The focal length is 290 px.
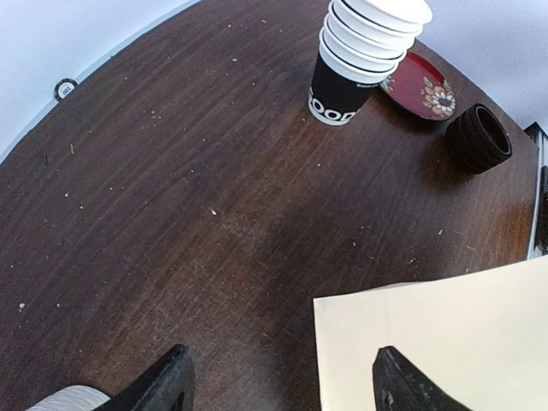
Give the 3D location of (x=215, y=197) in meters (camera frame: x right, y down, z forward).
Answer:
(-0.069, -0.018, 0.295)

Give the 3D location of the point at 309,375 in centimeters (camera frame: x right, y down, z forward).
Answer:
(2.7, 15.8, 25.3)

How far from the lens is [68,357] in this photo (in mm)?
215

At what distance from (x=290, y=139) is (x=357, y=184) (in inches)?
3.69

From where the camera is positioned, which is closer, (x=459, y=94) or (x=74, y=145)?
(x=74, y=145)

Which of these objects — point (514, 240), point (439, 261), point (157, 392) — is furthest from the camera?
point (514, 240)

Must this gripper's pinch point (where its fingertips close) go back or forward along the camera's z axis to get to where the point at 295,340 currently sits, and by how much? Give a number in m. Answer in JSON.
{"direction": "forward", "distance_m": 0.169}

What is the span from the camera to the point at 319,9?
17.20 inches

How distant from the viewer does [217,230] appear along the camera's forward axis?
0.933 feet

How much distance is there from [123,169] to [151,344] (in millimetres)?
188

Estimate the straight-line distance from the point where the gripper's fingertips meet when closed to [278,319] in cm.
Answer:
18.0

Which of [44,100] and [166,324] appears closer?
[166,324]

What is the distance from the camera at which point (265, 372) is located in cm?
24.8

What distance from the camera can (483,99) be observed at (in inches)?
17.38

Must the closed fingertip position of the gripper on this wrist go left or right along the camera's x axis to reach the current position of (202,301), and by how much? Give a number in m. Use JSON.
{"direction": "left", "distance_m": 0.077}

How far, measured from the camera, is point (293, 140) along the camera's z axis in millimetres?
331

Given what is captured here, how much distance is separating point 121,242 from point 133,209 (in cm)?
3.7

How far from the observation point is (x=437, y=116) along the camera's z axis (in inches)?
14.75

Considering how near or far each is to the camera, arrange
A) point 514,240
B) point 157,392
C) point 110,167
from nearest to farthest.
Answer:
point 157,392, point 110,167, point 514,240

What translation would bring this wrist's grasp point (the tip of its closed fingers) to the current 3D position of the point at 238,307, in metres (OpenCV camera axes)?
(-0.042, 0.036, 0.171)

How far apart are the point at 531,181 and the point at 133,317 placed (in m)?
0.652

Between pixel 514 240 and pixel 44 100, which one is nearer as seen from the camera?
pixel 44 100

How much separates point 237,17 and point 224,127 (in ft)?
0.766

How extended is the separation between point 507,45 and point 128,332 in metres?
0.769

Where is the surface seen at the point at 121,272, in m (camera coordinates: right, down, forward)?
(-0.161, 0.058, 0.254)

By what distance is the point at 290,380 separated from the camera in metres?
0.249

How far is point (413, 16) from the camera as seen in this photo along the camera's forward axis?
18.4 cm
